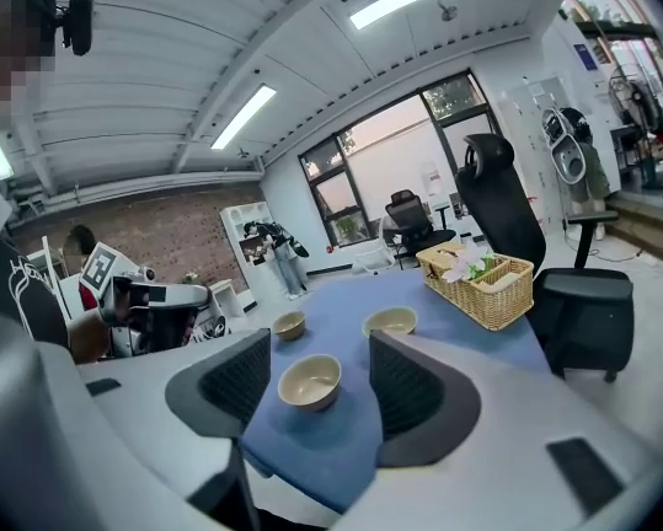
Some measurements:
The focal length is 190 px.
Q: Estimate the distance between the camera and the surface at (324, 166).
a: 5.8 ft
b: 11.4 ft
A: b: 11.4 ft
Q: Who is nearer to the camera, the surface at (230, 151) or the surface at (444, 137)?
a: the surface at (444, 137)
b: the surface at (230, 151)
A: a: the surface at (444, 137)
Q: How far is the surface at (327, 78) from where the picture was taken?
a: 6.0 ft
b: 13.0 ft
A: a: 6.0 ft
Q: Quick sanity check: the surface at (407, 182) more than 5.9 ft out from the camera?
a: No
b: Yes
A: b: Yes
Q: distance from camera to the surface at (340, 189)?
a: 22.9 ft
b: 11.6 ft
A: b: 11.6 ft
Q: What's the camera depth reading for the surface at (408, 247)?
a: 4.3 ft
b: 7.3 ft
A: b: 7.3 ft
